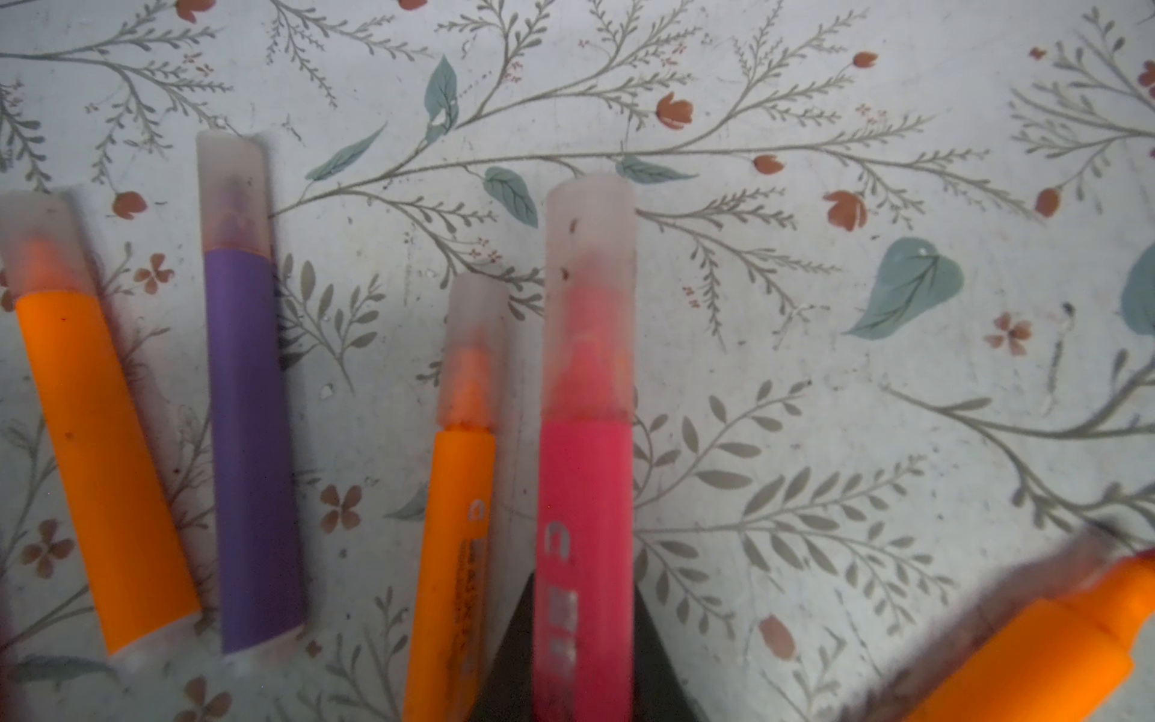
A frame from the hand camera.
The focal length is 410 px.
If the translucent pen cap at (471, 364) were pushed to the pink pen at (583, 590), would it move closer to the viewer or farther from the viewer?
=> Closer.
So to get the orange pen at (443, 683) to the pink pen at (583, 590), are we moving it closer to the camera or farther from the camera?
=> Closer.
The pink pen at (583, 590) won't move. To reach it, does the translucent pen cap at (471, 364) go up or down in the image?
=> Down.
